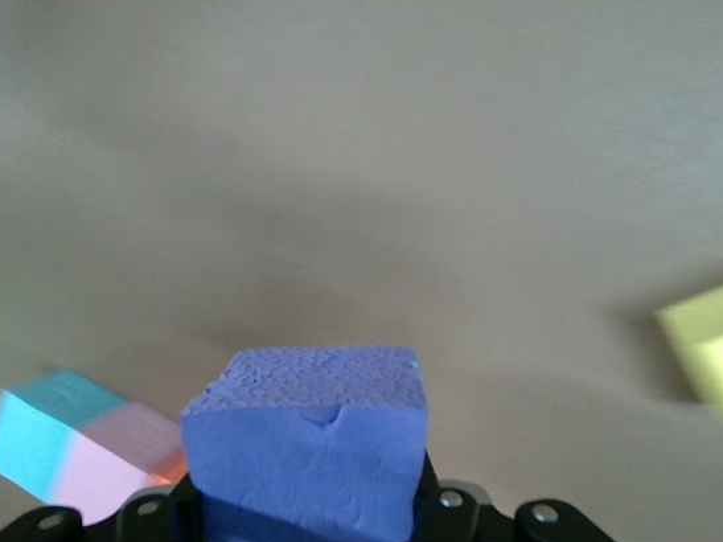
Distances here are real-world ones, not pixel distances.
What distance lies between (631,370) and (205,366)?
0.273m

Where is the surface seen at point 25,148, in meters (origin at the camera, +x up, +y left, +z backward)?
(0.091, 0.249, -0.370)

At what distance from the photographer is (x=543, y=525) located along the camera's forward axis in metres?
0.104

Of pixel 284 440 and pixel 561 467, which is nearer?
pixel 284 440

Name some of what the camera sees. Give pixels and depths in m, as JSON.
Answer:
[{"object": "purple block", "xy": [305, 447], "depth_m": 0.114}]

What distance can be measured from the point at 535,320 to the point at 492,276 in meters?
0.036

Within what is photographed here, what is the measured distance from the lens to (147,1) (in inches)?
12.74

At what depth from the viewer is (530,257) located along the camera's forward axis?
0.962 ft

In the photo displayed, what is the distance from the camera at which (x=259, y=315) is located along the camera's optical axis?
344mm

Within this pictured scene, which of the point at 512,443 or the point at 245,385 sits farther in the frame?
the point at 512,443

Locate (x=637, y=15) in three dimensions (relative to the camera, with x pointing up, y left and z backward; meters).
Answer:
(0.130, -0.140, -0.258)

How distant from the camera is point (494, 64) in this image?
0.279 m

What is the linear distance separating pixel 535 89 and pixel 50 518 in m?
0.277

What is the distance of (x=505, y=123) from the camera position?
11.14 inches

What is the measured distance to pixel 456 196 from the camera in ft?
0.975

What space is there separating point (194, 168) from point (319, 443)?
26.7 cm

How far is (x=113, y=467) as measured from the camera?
1.057ft
